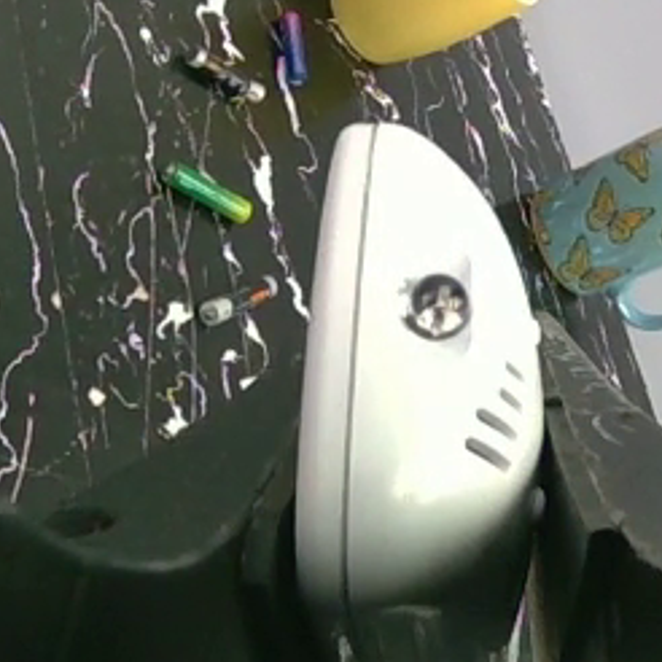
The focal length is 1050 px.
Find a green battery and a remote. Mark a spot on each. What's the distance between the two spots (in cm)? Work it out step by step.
Green battery: pixel (205, 195), depth ≈ 44.1 cm
Remote: pixel (394, 474), depth ≈ 7.8 cm
Offset across the image ≈ 10.1 cm
Depth offset = 44.1 - 7.8 = 36.3 cm
Distance = sqrt(offset across the image^2 + depth offset^2) = sqrt(10.1^2 + 36.3^2) = 37.7 cm
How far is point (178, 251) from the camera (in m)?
0.425
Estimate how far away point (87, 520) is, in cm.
7.5
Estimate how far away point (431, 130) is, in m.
0.660
